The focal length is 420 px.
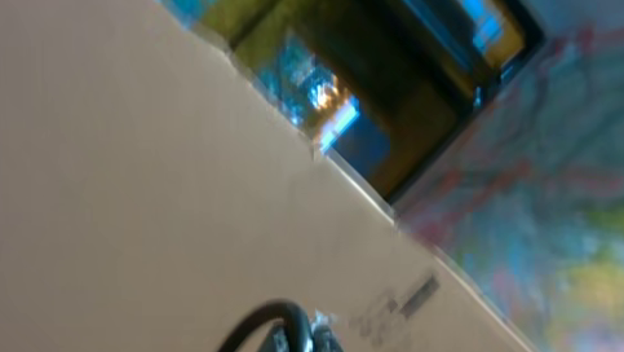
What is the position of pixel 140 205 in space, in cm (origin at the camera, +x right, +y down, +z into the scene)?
(-19.7, 3.4, 47.9)

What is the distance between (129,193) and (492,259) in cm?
127.8

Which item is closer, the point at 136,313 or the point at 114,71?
the point at 114,71

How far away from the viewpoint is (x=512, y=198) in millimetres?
1571

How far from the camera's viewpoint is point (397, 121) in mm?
2588

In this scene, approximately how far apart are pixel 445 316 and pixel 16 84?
584 mm

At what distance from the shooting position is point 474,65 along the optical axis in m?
2.550

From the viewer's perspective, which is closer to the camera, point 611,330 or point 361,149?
point 611,330

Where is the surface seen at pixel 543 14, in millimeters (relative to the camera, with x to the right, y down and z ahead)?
(1118, -776, 2061)

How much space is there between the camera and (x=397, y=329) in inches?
22.04

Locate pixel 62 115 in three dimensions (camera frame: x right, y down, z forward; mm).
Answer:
(-268, -64, 449)

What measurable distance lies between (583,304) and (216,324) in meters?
1.007

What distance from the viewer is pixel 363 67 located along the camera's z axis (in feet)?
8.388

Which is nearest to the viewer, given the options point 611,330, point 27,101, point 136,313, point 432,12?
point 27,101

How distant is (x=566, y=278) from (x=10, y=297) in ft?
4.186

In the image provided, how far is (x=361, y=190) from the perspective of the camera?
0.523 meters

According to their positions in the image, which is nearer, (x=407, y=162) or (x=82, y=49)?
(x=82, y=49)

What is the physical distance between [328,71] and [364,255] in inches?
82.97

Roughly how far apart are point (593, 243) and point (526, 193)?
1.235 feet

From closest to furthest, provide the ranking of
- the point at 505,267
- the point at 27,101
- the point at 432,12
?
the point at 27,101 < the point at 505,267 < the point at 432,12

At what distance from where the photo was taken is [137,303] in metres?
0.494

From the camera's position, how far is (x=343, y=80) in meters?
2.542

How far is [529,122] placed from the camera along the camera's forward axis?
1862mm
